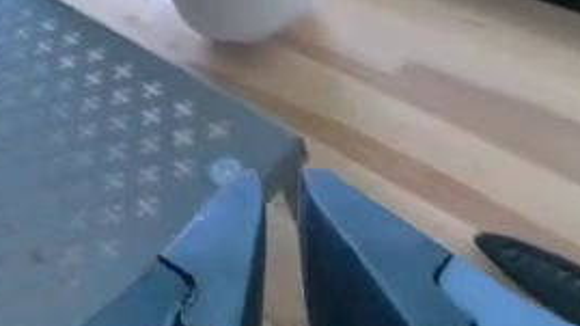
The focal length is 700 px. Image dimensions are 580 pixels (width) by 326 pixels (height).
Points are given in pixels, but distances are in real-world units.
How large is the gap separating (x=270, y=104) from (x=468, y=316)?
1.079ft

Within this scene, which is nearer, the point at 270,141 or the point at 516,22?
the point at 270,141

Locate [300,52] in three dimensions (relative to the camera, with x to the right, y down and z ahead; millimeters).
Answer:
(6, -65, 407)

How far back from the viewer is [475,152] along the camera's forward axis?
35.0 centimetres

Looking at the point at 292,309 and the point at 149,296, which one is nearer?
the point at 149,296

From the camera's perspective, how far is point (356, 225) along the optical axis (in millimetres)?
86

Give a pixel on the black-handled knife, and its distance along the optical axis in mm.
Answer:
[574, 283], 299 mm

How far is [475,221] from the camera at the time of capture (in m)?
0.331

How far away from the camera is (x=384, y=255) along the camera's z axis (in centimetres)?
7.8

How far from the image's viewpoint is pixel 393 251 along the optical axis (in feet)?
0.259

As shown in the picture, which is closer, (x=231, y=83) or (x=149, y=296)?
(x=149, y=296)

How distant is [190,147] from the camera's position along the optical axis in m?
0.213

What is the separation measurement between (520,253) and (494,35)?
130mm

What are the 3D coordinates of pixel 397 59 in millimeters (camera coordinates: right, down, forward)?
(59, -58, 389)

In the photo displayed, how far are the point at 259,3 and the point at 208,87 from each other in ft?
0.549

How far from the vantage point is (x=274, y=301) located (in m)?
0.332

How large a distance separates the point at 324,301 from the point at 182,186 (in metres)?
0.118

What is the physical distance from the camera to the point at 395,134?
364 millimetres
